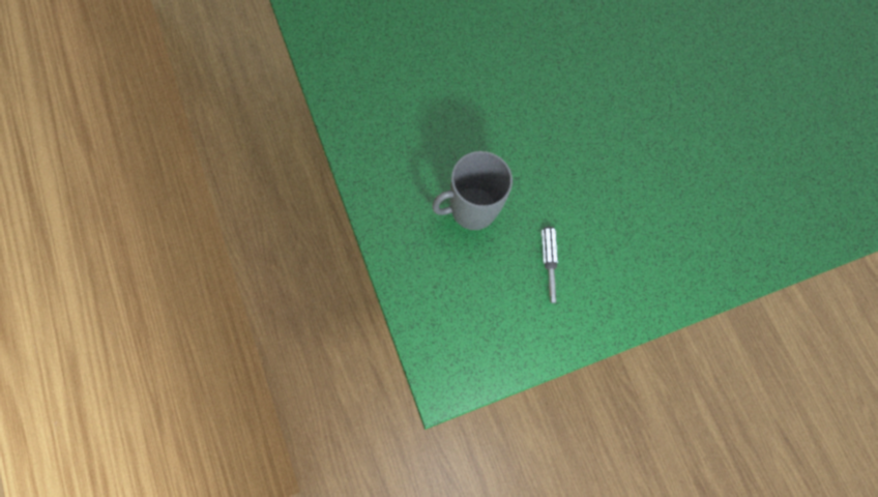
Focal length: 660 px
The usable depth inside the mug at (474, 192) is 11.3cm.
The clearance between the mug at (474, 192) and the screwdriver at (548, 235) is 7.3cm.
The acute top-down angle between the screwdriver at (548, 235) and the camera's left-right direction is 89°.
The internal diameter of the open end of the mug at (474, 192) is 8.1cm.
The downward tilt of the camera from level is 72°.
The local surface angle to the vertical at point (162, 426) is 0°.
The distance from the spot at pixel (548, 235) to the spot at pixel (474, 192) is 13.5cm.
